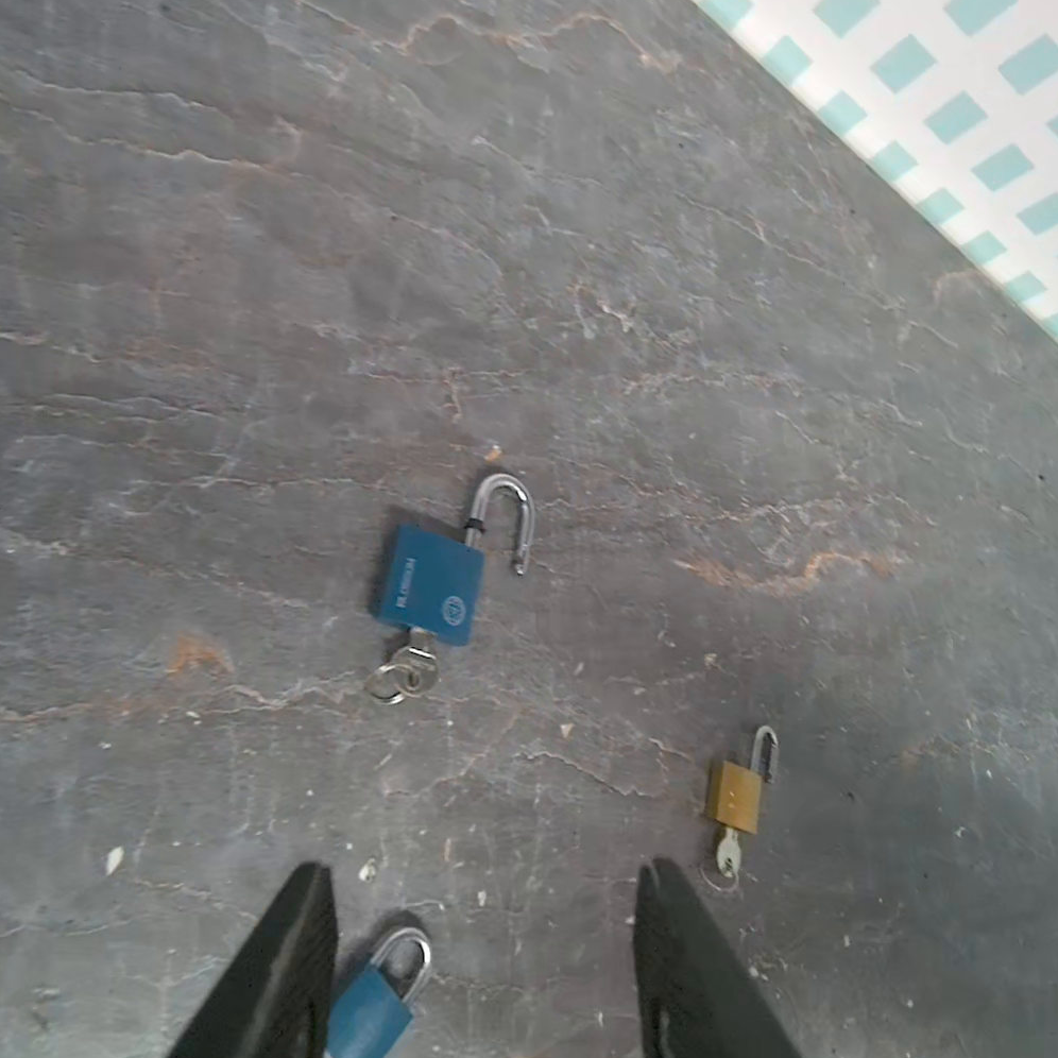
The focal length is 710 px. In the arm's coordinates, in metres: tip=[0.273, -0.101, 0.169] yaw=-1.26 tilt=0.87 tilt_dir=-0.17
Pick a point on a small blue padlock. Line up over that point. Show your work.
Small blue padlock: at (374, 1021)
Going straight down, the gripper lands at: (230, 794)
Gap right in the image ~ 0.048 m
Gap up in the image ~ -0.065 m
Image right, in the arm's axes = (cos(yaw), sin(yaw)) = (cos(-1.26), sin(-1.26)) = (0.306, -0.952)
Image up, in the arm's axes = (-sin(yaw), cos(yaw)) = (0.952, 0.306)
Move = gap right * image right + gap up * image up = 0.048 * (0.306, -0.952) + (-0.065) * (0.952, 0.306) = (-0.047, -0.066) m
Target = tip + move = (0.273, -0.101) + (-0.047, -0.066) = (0.226, -0.167) m
Length of the move = sqrt((-0.047)**2 + (-0.066)**2) = 0.081 m
Lined up to begin with (within 0.02 m)? 0.081 >= 0.02, so no
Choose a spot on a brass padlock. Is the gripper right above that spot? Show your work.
Brass padlock: at (738, 795)
Going straight down, the gripper lands at: (230, 794)
Gap right in the image ~ 0.220 m
Gap up in the image ~ -0.010 m
Image right, in the arm's axes = (cos(yaw), sin(yaw)) = (cos(-1.26), sin(-1.26)) = (0.306, -0.952)
Image up, in the arm's axes = (-sin(yaw), cos(yaw)) = (0.952, 0.306)
Move = gap right * image right + gap up * image up = 0.220 * (0.306, -0.952) + (-0.010) * (0.952, 0.306) = (0.058, -0.212) m
Target = tip + move = (0.273, -0.101) + (0.058, -0.212) = (0.331, -0.313) m
Length of the move = sqrt(0.058**2 + (-0.212)**2) = 0.220 m
Lined up (within 0.02 m)? 0.220 >= 0.02, so no
